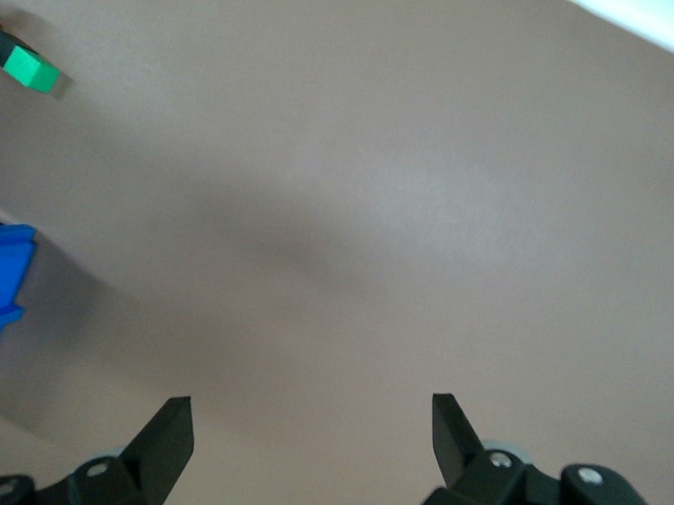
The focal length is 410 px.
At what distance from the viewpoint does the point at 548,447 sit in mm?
546

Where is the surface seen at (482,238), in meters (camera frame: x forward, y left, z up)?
(0.520, -0.183, 0.020)

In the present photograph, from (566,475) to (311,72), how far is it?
51.0 cm

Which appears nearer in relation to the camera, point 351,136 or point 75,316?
point 351,136

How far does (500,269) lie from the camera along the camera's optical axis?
0.52 meters

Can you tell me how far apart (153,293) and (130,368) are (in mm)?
120

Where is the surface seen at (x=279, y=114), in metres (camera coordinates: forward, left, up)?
(0.522, 0.077, 0.180)

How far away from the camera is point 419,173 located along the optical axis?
51.6cm

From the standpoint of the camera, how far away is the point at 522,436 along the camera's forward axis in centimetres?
54.7

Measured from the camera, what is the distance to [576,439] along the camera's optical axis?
541mm

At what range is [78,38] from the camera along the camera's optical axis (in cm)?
53.0

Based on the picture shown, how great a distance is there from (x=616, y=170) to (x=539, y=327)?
216 mm

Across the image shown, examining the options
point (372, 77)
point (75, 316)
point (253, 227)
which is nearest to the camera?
point (372, 77)

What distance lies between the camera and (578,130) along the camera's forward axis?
494mm

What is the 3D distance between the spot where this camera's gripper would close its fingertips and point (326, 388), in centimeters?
41.7

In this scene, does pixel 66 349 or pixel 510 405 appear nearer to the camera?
pixel 510 405

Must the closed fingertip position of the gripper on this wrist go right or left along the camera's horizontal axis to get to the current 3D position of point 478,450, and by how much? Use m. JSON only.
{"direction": "right", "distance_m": 0.050}

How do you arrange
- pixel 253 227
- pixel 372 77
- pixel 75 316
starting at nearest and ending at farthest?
pixel 372 77, pixel 253 227, pixel 75 316

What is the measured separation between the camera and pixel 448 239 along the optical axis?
52.4 centimetres

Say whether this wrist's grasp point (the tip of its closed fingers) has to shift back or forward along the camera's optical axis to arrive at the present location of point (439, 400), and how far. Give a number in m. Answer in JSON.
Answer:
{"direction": "back", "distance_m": 0.019}

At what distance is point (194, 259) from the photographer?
1.819 ft

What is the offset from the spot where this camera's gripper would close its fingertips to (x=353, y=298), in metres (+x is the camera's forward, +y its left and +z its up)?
(0.379, -0.029, 0.001)

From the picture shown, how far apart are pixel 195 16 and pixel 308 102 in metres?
0.18

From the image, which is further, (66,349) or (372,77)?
(66,349)

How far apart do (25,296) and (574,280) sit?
75.5cm

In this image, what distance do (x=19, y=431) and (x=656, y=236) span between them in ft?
3.05

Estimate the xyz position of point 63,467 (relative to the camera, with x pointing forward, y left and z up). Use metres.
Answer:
(0.609, 0.416, -0.323)
